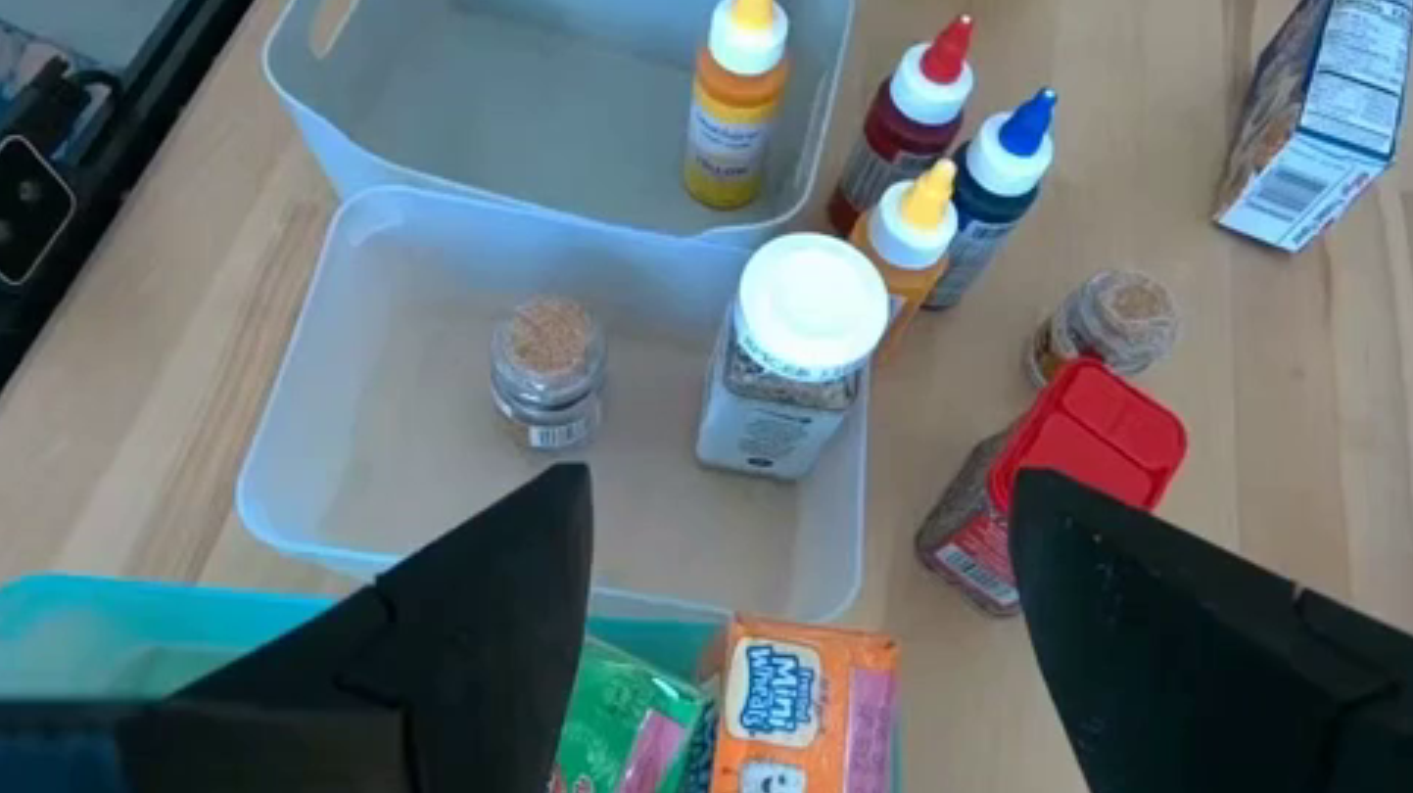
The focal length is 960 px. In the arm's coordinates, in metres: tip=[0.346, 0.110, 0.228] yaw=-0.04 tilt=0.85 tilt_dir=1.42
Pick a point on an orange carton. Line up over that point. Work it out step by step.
Orange carton: pixel (806, 688)
Where the gripper would land: (705, 673)
Offset right in the image ≈ 0.022 m
Offset up in the image ≈ -0.003 m
Image right, in the arm's axes = (cos(yaw), sin(yaw)) = (cos(-0.04), sin(-0.04)) = (0.999, -0.040)
Image up, in the arm's axes = (-sin(yaw), cos(yaw)) = (0.040, 0.999)
Move = offset right × image right + offset up × image up = 0.022 × (0.999, -0.040) + (-0.003) × (0.040, 0.999) = (0.022, -0.004) m
Goal = tip + move = (0.346, 0.110) + (0.022, -0.004) = (0.368, 0.106) m
Length of the move = √(0.022² + (-0.004)²) = 0.022 m
Lined up before the move (within 0.02 m)? 0.022 ≥ 0.02, so no
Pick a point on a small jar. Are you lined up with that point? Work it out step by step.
Small jar: pixel (544, 342)
Where the gripper would land: (705, 673)
Offset right in the image ≈ -0.048 m
Offset up in the image ≈ 0.112 m
Image right, in the arm's axes = (cos(yaw), sin(yaw)) = (cos(-0.04), sin(-0.04)) = (0.999, -0.040)
Image up, in the arm's axes = (-sin(yaw), cos(yaw)) = (0.040, 0.999)
Move = offset right × image right + offset up × image up = -0.048 × (0.999, -0.040) + 0.112 × (0.040, 0.999) = (-0.043, 0.114) m
Goal = tip + move = (0.346, 0.110) + (-0.043, 0.114) = (0.303, 0.224) m
Length of the move = √((-0.043)² + 0.114²) = 0.122 m
Lined up (within 0.02 m)? 0.122 ≥ 0.02, so no
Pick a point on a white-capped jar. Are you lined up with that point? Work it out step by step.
White-capped jar: pixel (806, 321)
Where the gripper would land: (705, 673)
Offset right in the image ≈ 0.030 m
Offset up in the image ≈ 0.100 m
Image right, in the arm's axes = (cos(yaw), sin(yaw)) = (cos(-0.04), sin(-0.04)) = (0.999, -0.040)
Image up, in the arm's axes = (-sin(yaw), cos(yaw)) = (0.040, 0.999)
Move = offset right × image right + offset up × image up = 0.030 × (0.999, -0.040) + 0.100 × (0.040, 0.999) = (0.034, 0.099) m
Goal = tip + move = (0.346, 0.110) + (0.034, 0.099) = (0.380, 0.209) m
Length of the move = √(0.034² + 0.099²) = 0.105 m
Lined up (within 0.02 m)? 0.105 ≥ 0.02, so no
